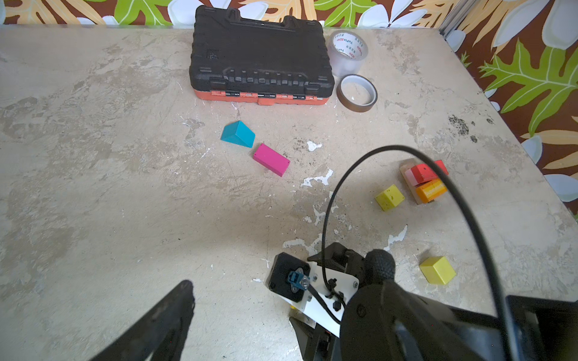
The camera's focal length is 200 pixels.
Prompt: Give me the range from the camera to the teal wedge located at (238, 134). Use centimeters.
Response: It's roughly 34.7 cm from the lens.

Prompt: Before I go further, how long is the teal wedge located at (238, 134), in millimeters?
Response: I make the teal wedge located at (238, 134) about 56 mm.

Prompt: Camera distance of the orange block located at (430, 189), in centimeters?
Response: Its depth is about 36.9 cm.

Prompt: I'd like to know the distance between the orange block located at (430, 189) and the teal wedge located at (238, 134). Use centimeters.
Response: roughly 35.7 cm

